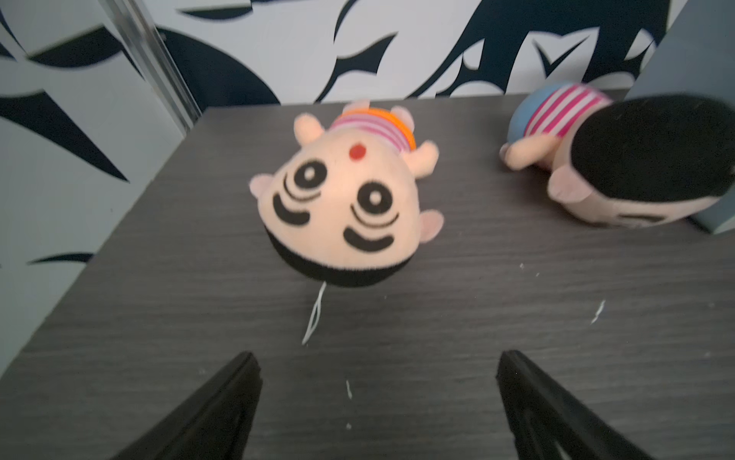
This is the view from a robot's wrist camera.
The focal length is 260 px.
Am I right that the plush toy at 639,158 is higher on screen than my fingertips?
Yes.
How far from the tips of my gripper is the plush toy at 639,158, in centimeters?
Around 21.5 cm.
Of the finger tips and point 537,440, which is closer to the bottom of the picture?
Point 537,440.
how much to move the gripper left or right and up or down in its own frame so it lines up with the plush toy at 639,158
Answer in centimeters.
Right by 17.9 cm, up by 4.5 cm.
